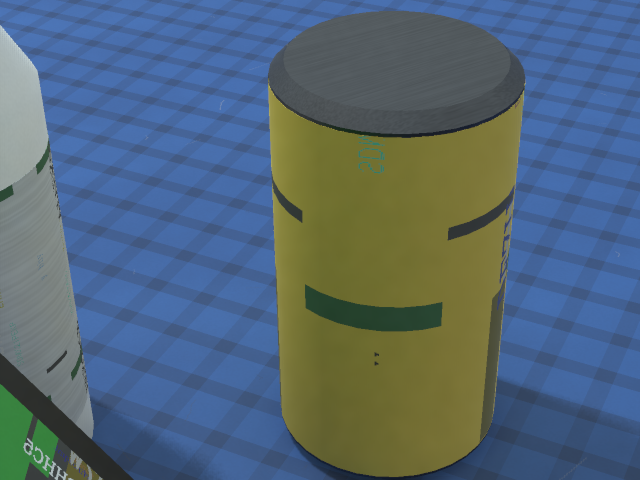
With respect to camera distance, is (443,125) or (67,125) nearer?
(443,125)

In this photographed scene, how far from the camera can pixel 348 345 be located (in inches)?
12.64

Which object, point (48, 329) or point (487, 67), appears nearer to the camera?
point (487, 67)

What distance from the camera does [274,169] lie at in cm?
31.5

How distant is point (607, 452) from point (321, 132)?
143 mm

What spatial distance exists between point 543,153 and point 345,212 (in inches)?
8.98

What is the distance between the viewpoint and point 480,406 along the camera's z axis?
34.6 cm

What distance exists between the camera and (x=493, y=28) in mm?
609

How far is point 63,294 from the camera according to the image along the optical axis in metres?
0.330

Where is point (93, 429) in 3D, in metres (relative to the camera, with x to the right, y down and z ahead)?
(-0.070, 0.059, 0.370)

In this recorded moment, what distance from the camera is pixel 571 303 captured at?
42.0 cm

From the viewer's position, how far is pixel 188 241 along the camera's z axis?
454mm

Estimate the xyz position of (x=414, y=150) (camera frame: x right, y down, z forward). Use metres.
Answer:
(0.022, -0.021, 0.284)

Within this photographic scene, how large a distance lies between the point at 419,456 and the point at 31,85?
0.487 feet

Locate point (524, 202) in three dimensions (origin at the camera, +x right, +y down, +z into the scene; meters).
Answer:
(0.081, -0.015, 0.474)

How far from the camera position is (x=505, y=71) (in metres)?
0.299

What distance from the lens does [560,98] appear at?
1.792 feet

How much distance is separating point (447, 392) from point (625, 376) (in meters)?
0.085

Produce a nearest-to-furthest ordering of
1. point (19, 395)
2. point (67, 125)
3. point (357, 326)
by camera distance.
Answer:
point (19, 395), point (357, 326), point (67, 125)

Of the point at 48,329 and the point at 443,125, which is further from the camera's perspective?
the point at 48,329

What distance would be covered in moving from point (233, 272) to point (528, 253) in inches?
4.32

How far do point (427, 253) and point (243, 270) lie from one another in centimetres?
14.8

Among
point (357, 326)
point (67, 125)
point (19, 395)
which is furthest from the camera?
point (67, 125)
